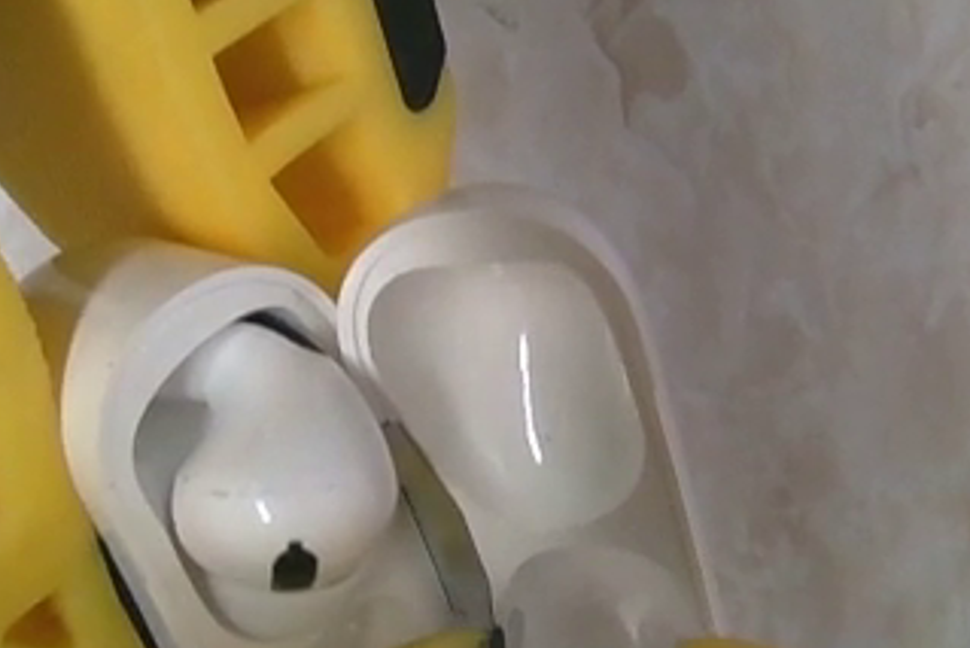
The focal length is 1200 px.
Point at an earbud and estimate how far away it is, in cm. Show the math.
Pixel: (284, 497)
Edge pixels: (174, 532), (376, 418)
Size in pixels = √((376 - 174)² + (532 - 418)²) = 232 px
Actual size ≈ 1.5 cm
Depth = focal length · actual size / size in pixels = 1200 · 1.5 / 232 = 7.8 cm
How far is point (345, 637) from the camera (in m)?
0.092
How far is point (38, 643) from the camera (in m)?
0.084
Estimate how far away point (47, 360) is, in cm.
8.3
